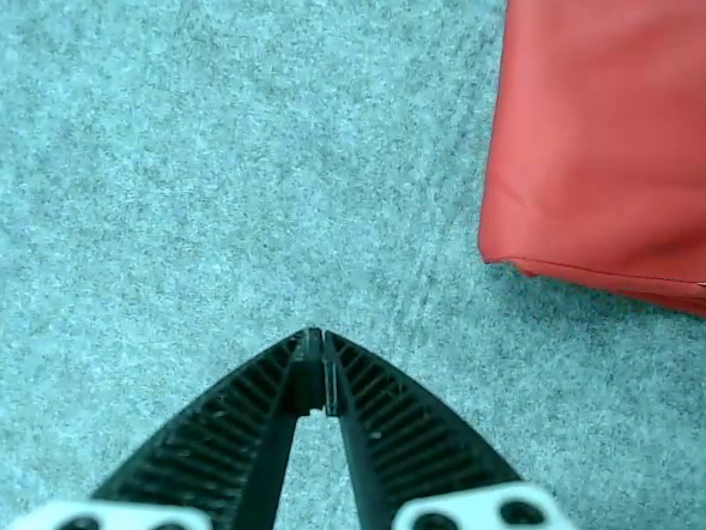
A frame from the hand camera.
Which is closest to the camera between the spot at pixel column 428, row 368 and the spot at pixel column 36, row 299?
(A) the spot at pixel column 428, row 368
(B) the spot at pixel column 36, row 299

A

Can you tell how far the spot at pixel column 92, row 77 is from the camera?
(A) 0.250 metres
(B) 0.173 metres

A

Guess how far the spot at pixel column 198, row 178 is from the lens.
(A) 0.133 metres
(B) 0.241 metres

B

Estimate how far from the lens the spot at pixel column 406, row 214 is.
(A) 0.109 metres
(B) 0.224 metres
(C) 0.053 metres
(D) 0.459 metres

B

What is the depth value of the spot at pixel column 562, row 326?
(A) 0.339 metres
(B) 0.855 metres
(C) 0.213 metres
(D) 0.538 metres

C

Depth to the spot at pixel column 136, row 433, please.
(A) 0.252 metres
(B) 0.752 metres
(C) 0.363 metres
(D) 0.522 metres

A

